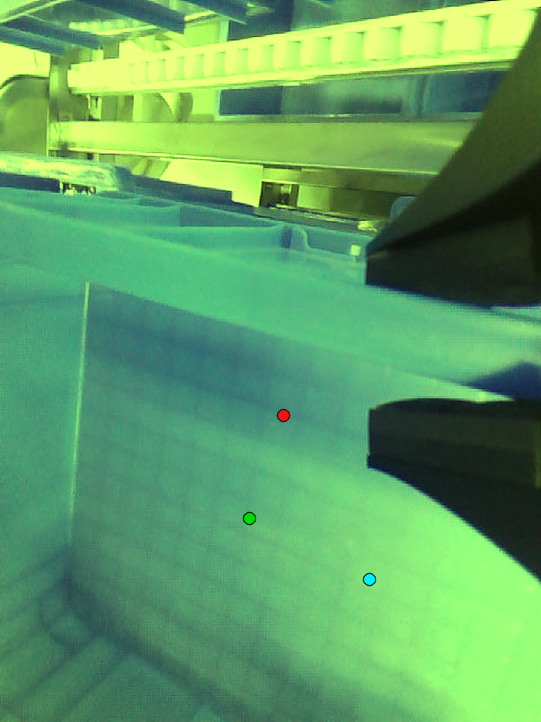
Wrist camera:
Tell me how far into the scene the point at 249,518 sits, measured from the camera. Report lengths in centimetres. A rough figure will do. Its depth is about 31 cm.
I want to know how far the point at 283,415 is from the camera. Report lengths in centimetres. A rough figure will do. About 29 cm.
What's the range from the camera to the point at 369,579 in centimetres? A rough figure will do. I'd estimate 28 cm.
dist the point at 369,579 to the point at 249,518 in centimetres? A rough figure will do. About 7 cm.
